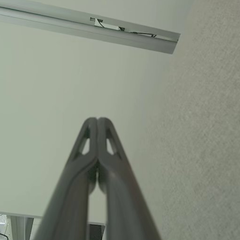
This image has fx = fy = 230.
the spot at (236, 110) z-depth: 20.8cm
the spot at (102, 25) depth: 63.6cm
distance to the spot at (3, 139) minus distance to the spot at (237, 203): 67.1cm
